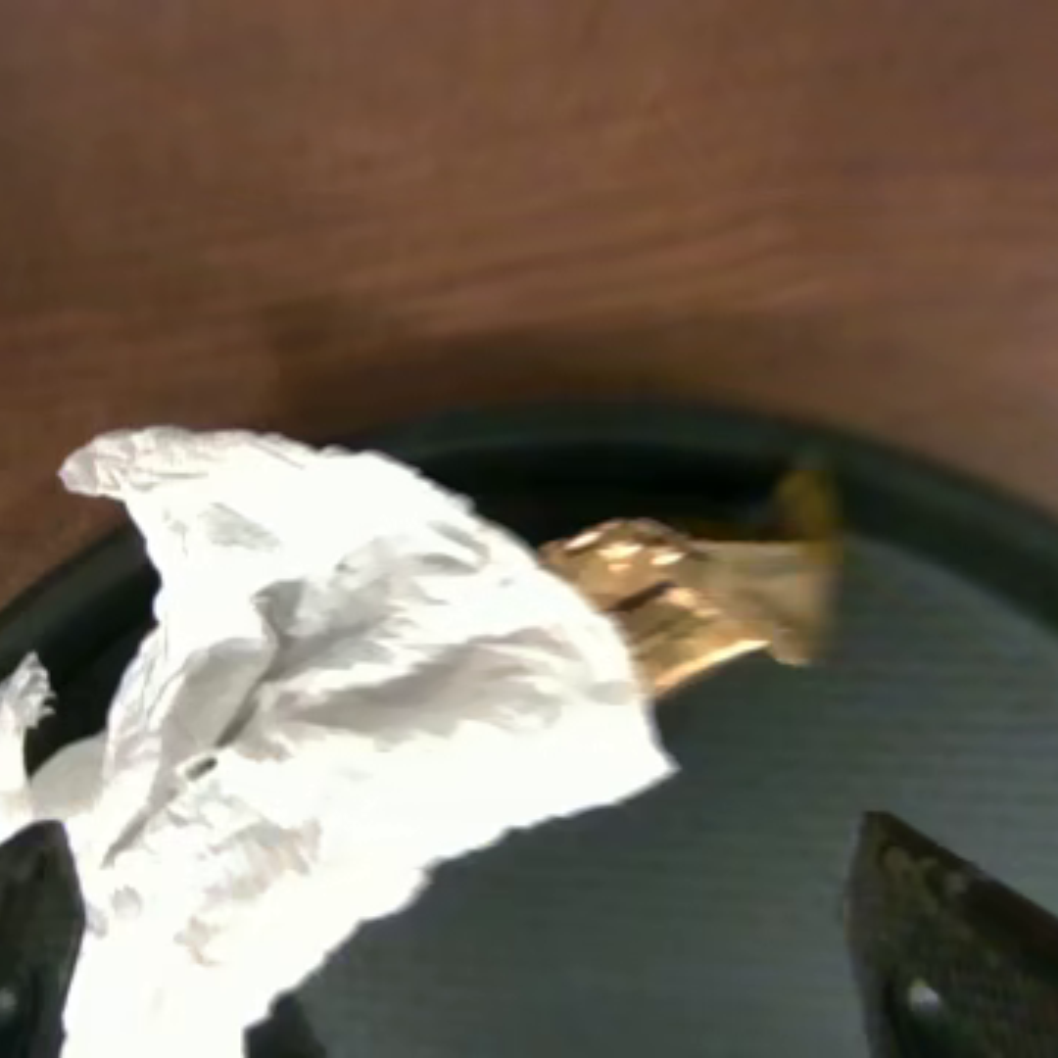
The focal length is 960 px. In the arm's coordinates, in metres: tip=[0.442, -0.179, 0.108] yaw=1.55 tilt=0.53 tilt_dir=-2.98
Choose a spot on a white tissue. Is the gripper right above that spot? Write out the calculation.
White tissue: pixel (380, 706)
Where the gripper would land: (509, 744)
Offset right in the picture ≈ -0.024 m
Offset up in the picture ≈ 0.006 m
Picture right, in the arm's axes = (cos(yaw), sin(yaw)) = (cos(1.55), sin(1.55)) = (0.021, 1.000)
Picture up, in the arm's axes = (-sin(yaw), cos(yaw)) = (-1.000, 0.021)
Move = offset right * picture right + offset up * picture up = -0.024 * (0.021, 1.000) + 0.006 * (-1.000, 0.021) = (-0.007, -0.024) m
Target = tip + move = (0.442, -0.179) + (-0.007, -0.024) = (0.435, -0.203) m
Distance to move = sqrt((-0.007)^2 + (-0.024)^2) = 0.025 m
Lined up (within 0.02 m)? 0.025 >= 0.02, so no
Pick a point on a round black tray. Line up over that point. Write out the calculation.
Round black tray: pixel (1033, 706)
Where the gripper would land: (509, 744)
Offset right in the picture ≈ 0.105 m
Offset up in the picture ≈ 0.005 m
Picture right, in the arm's axes = (cos(yaw), sin(yaw)) = (cos(1.55), sin(1.55)) = (0.021, 1.000)
Picture up, in the arm's axes = (-sin(yaw), cos(yaw)) = (-1.000, 0.021)
Move = offset right * picture right + offset up * picture up = 0.105 * (0.021, 1.000) + 0.005 * (-1.000, 0.021) = (-0.003, 0.105) m
Target = tip + move = (0.442, -0.179) + (-0.003, 0.105) = (0.439, -0.074) m
Distance to move = sqrt((-0.003)^2 + 0.105^2) = 0.105 m
Lined up before moving (within 0.02 m)? 0.105 >= 0.02, so no
